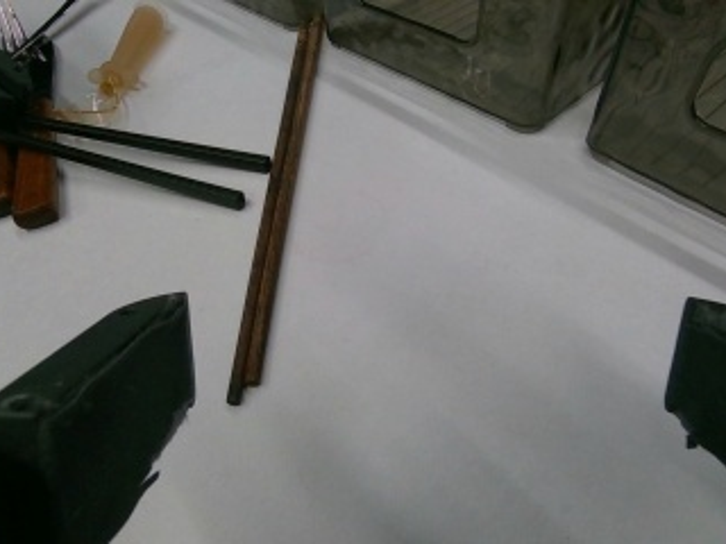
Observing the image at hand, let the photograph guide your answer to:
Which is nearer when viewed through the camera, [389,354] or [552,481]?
[552,481]

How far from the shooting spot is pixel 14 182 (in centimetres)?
22.4

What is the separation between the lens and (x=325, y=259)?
0.185m

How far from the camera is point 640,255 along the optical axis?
0.556ft

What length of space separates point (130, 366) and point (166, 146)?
19.5 centimetres

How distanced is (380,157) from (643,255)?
113 millimetres

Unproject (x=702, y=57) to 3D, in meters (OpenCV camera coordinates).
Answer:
(0.112, -0.071, 0.157)

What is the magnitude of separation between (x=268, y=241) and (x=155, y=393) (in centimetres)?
12.2

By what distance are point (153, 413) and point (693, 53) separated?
0.621 ft

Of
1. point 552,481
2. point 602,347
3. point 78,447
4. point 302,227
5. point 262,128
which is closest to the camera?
point 78,447

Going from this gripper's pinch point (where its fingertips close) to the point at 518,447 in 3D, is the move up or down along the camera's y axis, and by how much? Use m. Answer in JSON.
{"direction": "down", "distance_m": 0.041}

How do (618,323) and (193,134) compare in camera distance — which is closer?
(618,323)

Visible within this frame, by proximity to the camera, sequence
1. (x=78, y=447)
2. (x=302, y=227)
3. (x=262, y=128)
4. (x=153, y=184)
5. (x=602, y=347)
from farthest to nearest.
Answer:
(x=262, y=128) > (x=153, y=184) > (x=302, y=227) > (x=602, y=347) > (x=78, y=447)

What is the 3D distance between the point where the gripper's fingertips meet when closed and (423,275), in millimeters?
63

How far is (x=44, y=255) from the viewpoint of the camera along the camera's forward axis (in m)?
0.203

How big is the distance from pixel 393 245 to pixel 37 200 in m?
0.152

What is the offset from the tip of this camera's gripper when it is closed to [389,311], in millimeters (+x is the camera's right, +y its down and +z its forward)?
(-4, 7, 54)

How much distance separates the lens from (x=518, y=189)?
0.647ft

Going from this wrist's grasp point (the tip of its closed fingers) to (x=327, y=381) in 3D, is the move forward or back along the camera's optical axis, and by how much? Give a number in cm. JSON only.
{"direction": "forward", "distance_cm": 4.0}

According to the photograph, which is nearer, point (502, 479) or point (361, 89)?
point (502, 479)

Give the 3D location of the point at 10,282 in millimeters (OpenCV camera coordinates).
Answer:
(-137, 4, 195)

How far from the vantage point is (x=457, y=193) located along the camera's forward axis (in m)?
0.200

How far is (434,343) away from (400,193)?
2.86 inches

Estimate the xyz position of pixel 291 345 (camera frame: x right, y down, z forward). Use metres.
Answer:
(-0.023, 0.024, 0.162)

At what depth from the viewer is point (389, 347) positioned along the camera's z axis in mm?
157

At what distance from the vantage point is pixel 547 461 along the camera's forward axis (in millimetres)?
130

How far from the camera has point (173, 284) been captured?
0.185 meters
